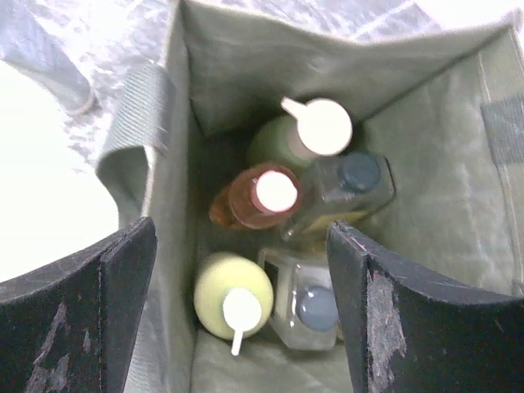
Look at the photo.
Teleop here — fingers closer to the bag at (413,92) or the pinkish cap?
the pinkish cap

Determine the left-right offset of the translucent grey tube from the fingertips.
0.184 m to the left

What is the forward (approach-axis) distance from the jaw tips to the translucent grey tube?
0.187 m

